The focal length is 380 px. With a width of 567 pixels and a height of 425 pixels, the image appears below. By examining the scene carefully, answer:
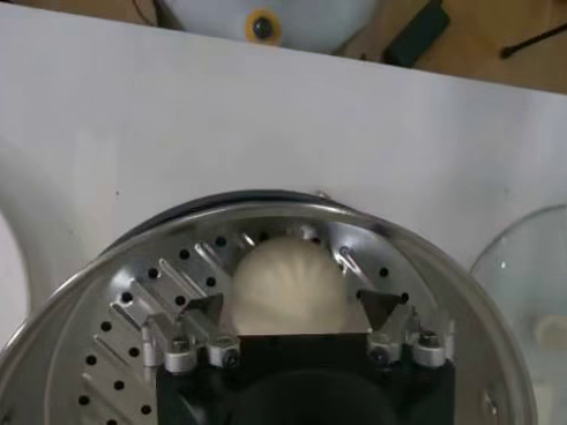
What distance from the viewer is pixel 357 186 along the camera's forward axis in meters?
0.412

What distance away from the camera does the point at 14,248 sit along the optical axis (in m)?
0.343

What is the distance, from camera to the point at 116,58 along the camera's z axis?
36.2 cm

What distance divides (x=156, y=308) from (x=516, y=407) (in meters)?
0.222

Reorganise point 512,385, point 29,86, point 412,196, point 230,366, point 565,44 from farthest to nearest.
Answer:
point 565,44, point 412,196, point 29,86, point 512,385, point 230,366

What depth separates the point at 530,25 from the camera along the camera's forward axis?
117.0 centimetres

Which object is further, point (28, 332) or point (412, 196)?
point (412, 196)

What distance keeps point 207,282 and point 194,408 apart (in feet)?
0.406

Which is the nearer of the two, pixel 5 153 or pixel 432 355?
pixel 432 355

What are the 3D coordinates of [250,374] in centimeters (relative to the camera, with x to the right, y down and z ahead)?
(-1.3, 6.3, 14.5)

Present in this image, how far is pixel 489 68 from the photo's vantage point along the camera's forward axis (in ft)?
3.810

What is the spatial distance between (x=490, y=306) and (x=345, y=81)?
0.277 m

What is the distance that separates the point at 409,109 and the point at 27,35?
379 mm

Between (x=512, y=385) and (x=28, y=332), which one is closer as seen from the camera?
(x=28, y=332)

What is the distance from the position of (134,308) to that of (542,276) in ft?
1.528

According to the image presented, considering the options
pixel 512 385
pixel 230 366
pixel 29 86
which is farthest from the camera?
pixel 29 86

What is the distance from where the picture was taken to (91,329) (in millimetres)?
239

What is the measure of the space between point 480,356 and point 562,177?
0.333 metres

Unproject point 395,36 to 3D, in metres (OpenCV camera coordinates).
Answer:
(0.326, -0.512, 1.110)

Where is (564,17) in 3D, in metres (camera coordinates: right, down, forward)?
(0.875, -0.605, 1.183)

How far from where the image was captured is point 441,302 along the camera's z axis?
27.4cm

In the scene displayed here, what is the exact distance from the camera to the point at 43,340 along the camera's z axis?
20.4 cm

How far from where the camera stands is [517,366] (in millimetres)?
203
